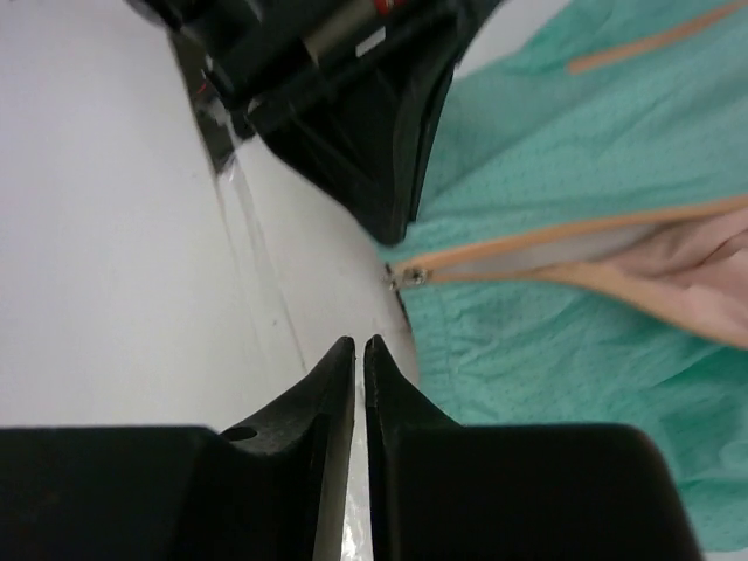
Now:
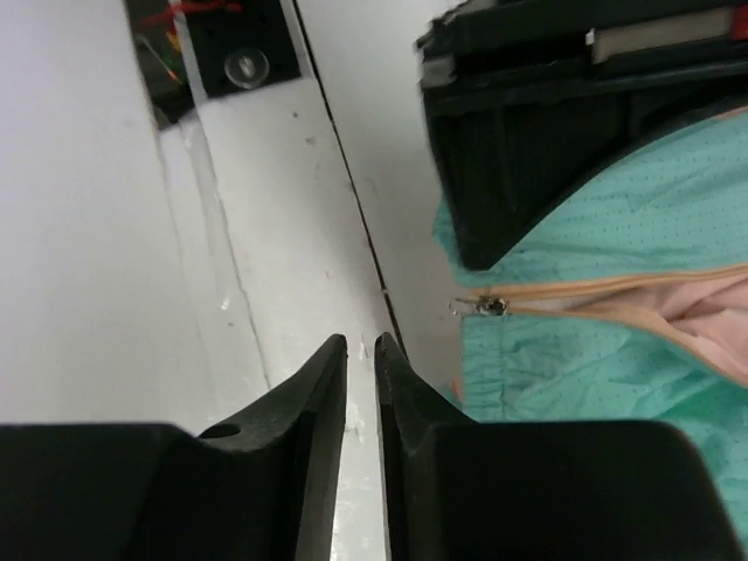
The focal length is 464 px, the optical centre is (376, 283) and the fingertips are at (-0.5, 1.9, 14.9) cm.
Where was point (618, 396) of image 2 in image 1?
[610, 359]
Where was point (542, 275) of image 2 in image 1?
[453, 240]
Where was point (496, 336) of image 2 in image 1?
[437, 305]
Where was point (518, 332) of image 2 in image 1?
[461, 300]
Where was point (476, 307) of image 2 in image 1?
[403, 280]
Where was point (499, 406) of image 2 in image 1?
[446, 372]
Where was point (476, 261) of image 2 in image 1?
[384, 238]
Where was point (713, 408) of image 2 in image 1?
[734, 366]
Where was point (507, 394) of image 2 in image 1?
[450, 361]
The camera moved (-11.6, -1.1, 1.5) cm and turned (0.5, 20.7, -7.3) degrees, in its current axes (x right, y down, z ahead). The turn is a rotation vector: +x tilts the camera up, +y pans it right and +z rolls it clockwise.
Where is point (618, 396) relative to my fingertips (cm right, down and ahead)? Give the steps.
Same point in image 1: (610, 359)
Lens distortion: small
With the camera's turn undone = (610, 359) rotated by (-0.5, -20.7, 7.3) degrees = (416, 372)
Parallax in x = 416 - 618 = -202 px
Pixels from centre = 416 - 376 = 40 px
Depth = (focal length · move right - pixels from centre · move ahead) / parallax = (464 · (-11.6) - 40 · 1.5) / (-202) = (-5382.4 - 60) / (-202) = -5442.4 / (-202) = 26.9 cm
Right of the camera ≈ 14.2 cm
Down from the camera ≈ 6.6 cm
Offset = (right, down, depth) - fingertips = (14.2, 6.6, 26.9) - (-0.5, 1.9, 14.9) = (14.7, 4.7, 12.0) cm
Between the fingers? no
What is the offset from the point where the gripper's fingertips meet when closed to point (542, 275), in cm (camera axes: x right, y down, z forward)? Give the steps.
Same point in image 1: (453, 240)
Lens distortion: small
With the camera's turn undone = (453, 240) rotated by (-0.5, -20.7, 7.3) degrees = (289, 243)
Parallax in x = 289 - 542 = -253 px
Pixels from centre = 289 - 376 = -87 px
Depth = (focal length · move right - pixels from centre · move ahead) / parallax = (464 · (-11.6) - (-87) · 1.5) / (-253) = (-5382.4 - (-130.5)) / (-253) = -5251.9 / (-253) = 20.8 cm
Right of the camera = (x - centre x) · depth / focal length = (542 - 376) · 20.8 / 464 = 7.4 cm
Down from the camera = (y - centre y) · depth / focal length = (275 - 283) · 20.8 / 464 = -0.4 cm
Offset = (right, down, depth) - fingertips = (7.4, -0.4, 20.8) - (-0.5, 1.9, 14.9) = (7.9, -2.3, 5.9) cm
Between the fingers? no
